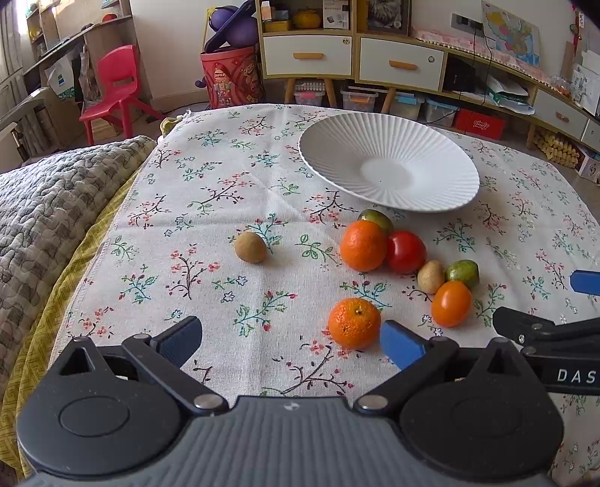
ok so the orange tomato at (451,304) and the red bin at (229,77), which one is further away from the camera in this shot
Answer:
red bin
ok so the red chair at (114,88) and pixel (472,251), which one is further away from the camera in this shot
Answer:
red chair at (114,88)
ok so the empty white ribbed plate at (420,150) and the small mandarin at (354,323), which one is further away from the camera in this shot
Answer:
empty white ribbed plate
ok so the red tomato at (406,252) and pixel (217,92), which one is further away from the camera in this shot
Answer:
pixel (217,92)
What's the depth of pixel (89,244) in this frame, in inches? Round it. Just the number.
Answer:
10
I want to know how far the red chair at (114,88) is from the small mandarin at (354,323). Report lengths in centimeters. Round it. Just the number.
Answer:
154
